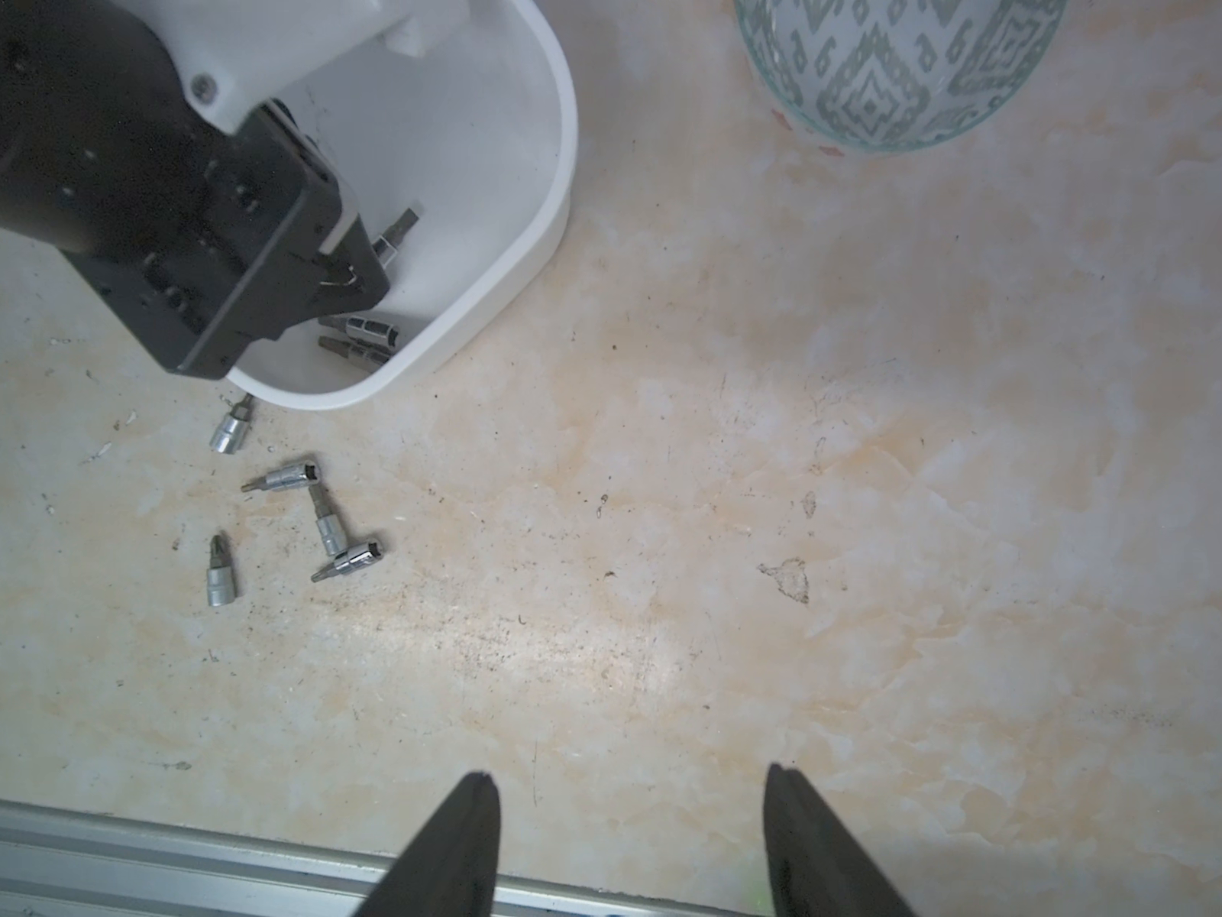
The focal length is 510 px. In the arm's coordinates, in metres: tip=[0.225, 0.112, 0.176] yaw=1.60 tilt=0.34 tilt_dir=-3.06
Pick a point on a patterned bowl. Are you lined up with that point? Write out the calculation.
Patterned bowl: at (884, 74)
Where the gripper would land: (642, 549)
Offset right in the picture ≈ 0.103 m
Offset up in the picture ≈ 0.201 m
Picture right, in the arm's axes = (cos(yaw), sin(yaw)) = (cos(1.60), sin(1.60)) = (-0.029, 1.000)
Picture up, in the arm's axes = (-sin(yaw), cos(yaw)) = (-1.000, -0.029)
Move = offset right · picture right + offset up · picture up = 0.103 · (-0.029, 1.000) + 0.201 · (-1.000, -0.029) = (-0.204, 0.097) m
Goal = tip + move = (0.225, 0.112) + (-0.204, 0.097) = (0.021, 0.209) m
Distance to move = √((-0.204)² + 0.097²) = 0.226 m
Lined up (within 0.02 m)? 0.226 ≥ 0.02, so no
